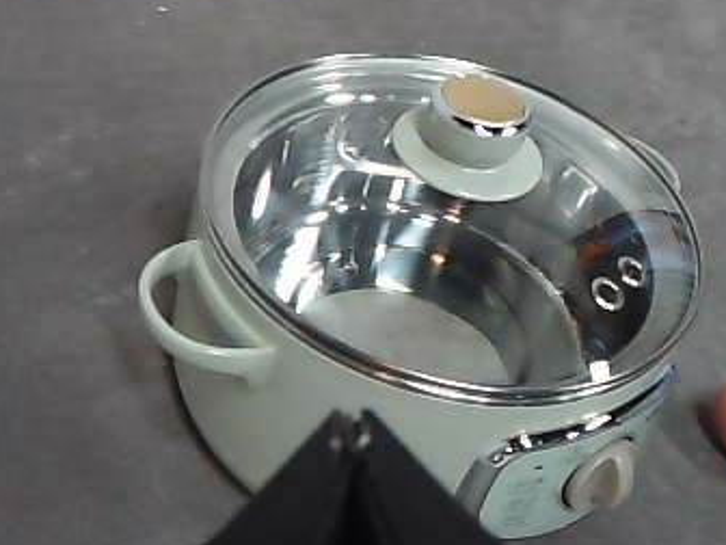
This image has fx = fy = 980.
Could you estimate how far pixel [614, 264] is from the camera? 0.499m
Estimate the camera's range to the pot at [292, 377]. 0.393m
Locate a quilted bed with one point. I don't see any quilted bed in this image.
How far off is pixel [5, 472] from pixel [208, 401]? 0.109m
